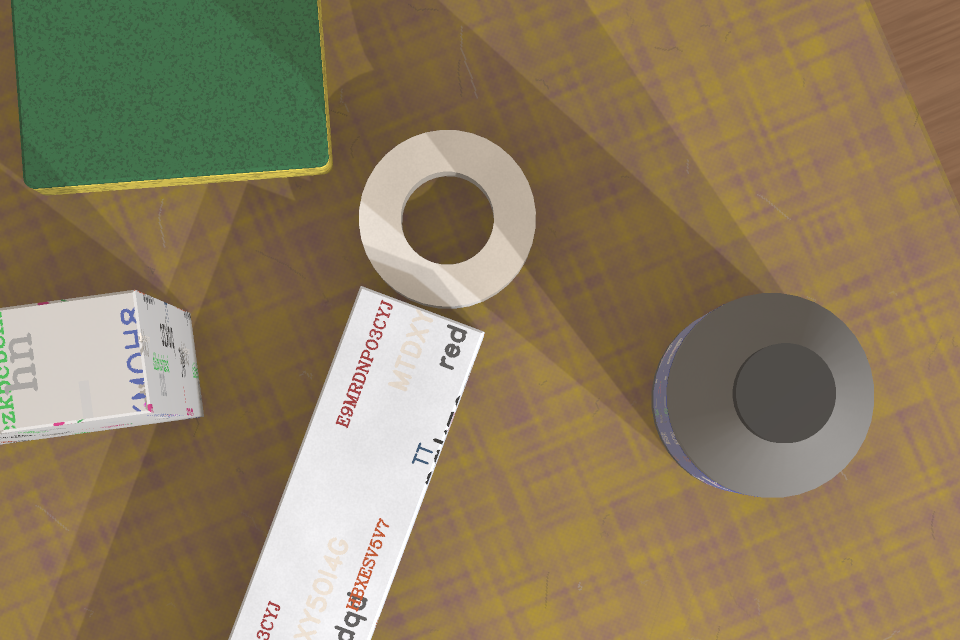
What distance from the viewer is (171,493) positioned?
1.092 meters

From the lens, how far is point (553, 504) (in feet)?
3.582

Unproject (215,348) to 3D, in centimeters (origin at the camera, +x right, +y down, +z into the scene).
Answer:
(-9.2, 1.0, 109.4)

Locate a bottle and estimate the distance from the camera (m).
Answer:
(764, 396), 0.940 m

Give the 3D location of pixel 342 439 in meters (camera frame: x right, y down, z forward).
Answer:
(-0.046, 0.040, 1.055)

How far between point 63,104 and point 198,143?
48mm

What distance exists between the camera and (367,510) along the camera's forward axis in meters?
1.054

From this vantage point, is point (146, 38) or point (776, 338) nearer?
point (776, 338)

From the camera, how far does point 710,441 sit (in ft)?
3.197

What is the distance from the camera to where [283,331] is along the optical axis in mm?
1094

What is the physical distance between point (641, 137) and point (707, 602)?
163 mm

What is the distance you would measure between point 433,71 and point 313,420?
0.439 ft

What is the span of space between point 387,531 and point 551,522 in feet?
0.222

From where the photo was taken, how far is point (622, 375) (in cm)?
109.3

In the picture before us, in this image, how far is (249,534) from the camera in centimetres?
109.2

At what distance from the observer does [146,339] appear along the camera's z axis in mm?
934

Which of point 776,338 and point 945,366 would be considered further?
point 945,366
